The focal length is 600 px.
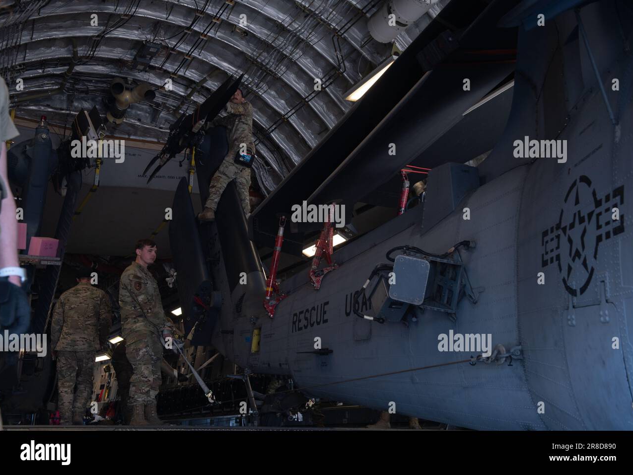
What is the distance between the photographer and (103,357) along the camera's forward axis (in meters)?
17.5

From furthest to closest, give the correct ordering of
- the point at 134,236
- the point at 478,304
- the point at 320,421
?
the point at 134,236, the point at 320,421, the point at 478,304

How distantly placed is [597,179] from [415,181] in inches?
143

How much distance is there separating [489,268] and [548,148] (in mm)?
740

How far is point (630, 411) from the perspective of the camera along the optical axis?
2360 mm

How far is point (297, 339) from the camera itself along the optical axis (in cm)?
589

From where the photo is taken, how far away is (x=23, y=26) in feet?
27.0

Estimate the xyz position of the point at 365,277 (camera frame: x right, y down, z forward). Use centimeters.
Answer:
(40, 32, 492)

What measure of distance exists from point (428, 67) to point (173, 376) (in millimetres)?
7456

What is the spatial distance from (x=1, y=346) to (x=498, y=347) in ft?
17.7

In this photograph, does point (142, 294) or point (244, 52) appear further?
point (244, 52)

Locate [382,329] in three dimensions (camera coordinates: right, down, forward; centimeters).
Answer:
(49, 68, 445)

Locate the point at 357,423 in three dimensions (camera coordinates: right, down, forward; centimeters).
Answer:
(53, 240, 778)

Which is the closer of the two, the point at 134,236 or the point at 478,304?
the point at 478,304

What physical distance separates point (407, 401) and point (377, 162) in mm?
1941

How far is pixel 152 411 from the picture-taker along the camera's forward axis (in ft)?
19.8

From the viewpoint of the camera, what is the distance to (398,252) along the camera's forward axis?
471 cm

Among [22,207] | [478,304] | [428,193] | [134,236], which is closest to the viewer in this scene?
[478,304]

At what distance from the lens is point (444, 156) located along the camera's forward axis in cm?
605

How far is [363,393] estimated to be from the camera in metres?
4.92

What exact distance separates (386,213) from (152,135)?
4.75 m

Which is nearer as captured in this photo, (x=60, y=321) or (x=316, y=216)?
(x=316, y=216)

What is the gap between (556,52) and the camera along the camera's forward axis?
12.1 ft
